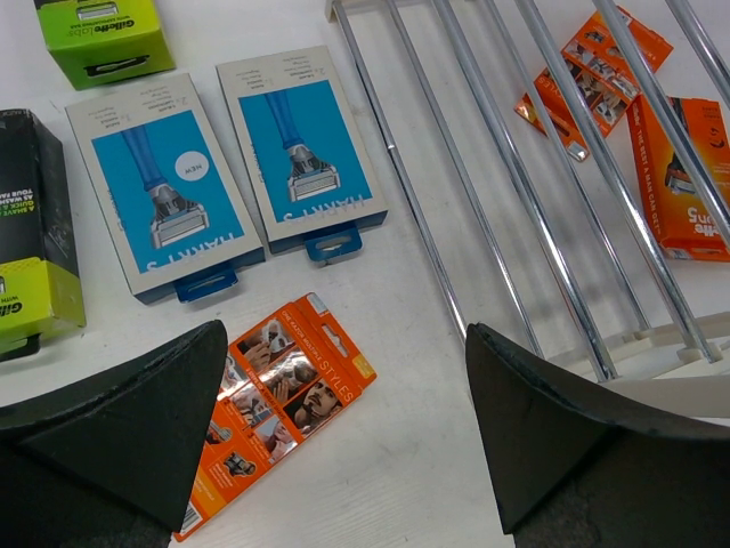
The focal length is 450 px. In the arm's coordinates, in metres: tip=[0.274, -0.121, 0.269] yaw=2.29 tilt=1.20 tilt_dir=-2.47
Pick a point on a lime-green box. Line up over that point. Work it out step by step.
Lime-green box: pixel (103, 42)
Going straight down, the gripper lands at: (319, 385)
Offset right in the image ≈ -0.208 m
Offset up in the image ≈ 0.288 m
Image right, in the arm's axes = (cos(yaw), sin(yaw)) = (cos(2.29), sin(2.29)) = (-0.659, 0.752)
Image up, in the arm's axes = (-sin(yaw), cos(yaw)) = (-0.752, -0.659)
Move = offset right * image right + offset up * image up = -0.208 * (-0.659, 0.752) + 0.288 * (-0.752, -0.659) = (-0.080, -0.346) m
Goal = tip + move = (0.274, -0.121) + (-0.080, -0.346) = (0.194, -0.467) m
Length of the move = sqrt((-0.080)^2 + (-0.346)^2) = 0.355 m
Lined up already (within 0.02 m)? 0.355 >= 0.02, so no
